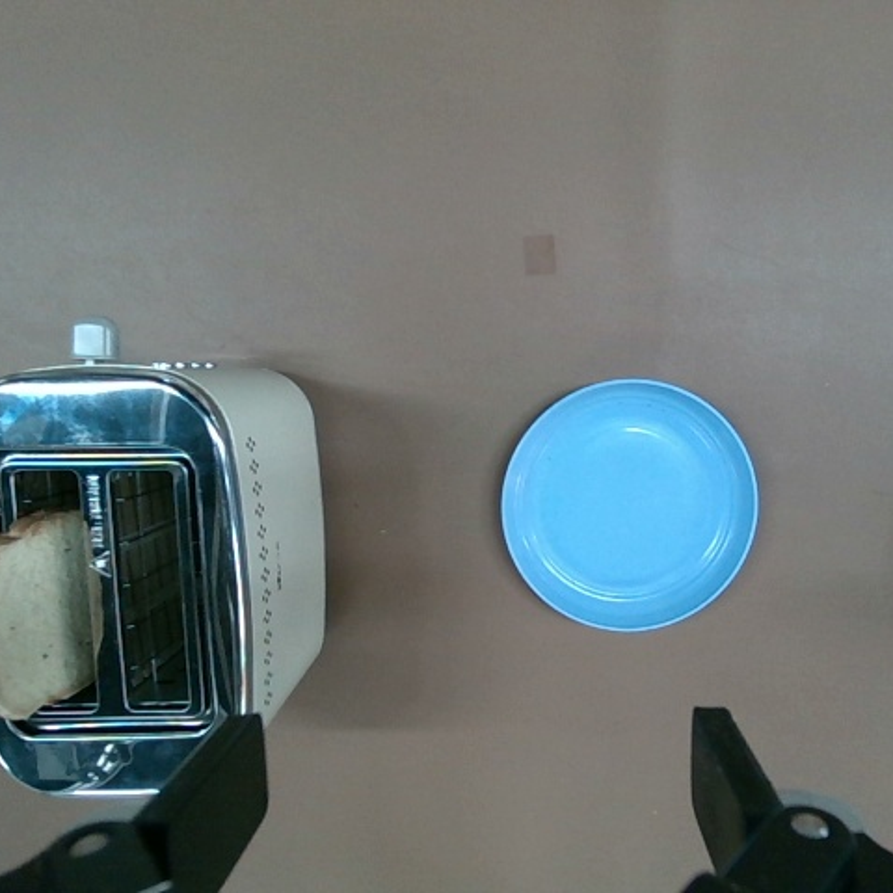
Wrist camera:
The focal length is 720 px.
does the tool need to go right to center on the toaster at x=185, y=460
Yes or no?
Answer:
No.
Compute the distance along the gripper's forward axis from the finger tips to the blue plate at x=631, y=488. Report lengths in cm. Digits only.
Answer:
40.8
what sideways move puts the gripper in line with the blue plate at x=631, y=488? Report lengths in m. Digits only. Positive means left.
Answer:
-0.091
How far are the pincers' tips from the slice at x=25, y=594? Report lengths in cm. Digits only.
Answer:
33.0
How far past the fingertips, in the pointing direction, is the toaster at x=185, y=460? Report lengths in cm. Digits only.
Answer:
22.8
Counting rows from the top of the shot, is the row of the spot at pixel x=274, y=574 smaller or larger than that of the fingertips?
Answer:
Smaller.
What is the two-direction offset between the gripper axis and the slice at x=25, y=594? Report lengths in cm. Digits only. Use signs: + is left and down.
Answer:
25.4, 2.9
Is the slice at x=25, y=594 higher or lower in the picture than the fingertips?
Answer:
Higher.
